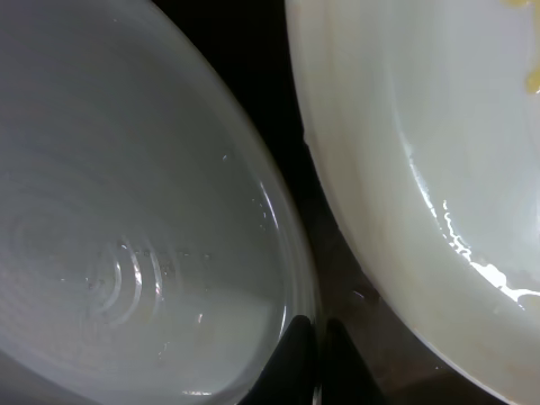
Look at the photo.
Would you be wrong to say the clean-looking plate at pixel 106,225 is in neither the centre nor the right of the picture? No
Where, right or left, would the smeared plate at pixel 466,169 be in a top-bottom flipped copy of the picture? Right
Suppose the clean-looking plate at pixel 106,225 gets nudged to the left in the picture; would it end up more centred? No
